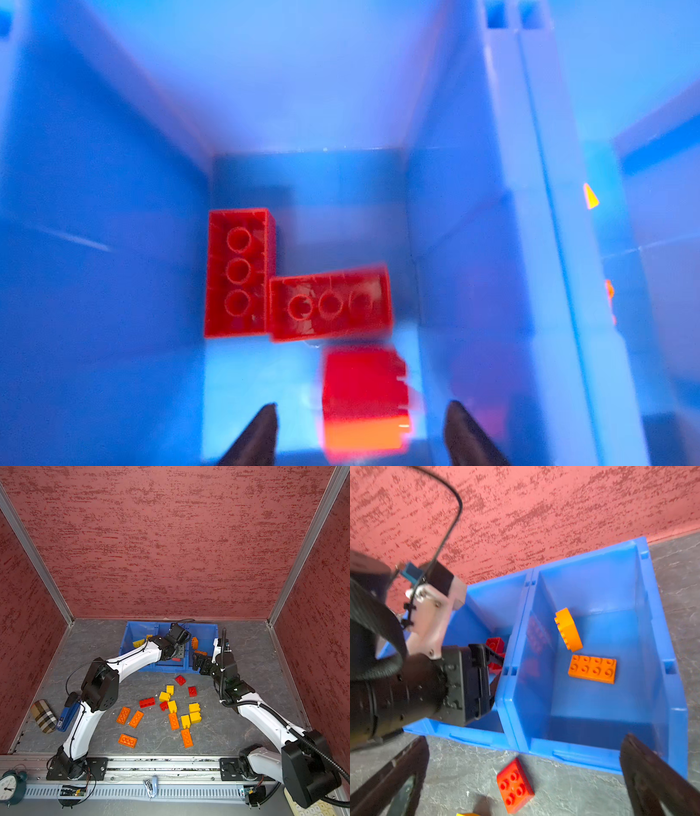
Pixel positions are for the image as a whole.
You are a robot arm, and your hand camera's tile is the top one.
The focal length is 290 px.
In 3D, how far are the fingertips from the blurred red studded brick at (364, 390) in centimeters? Roughly is fine. ~4 cm
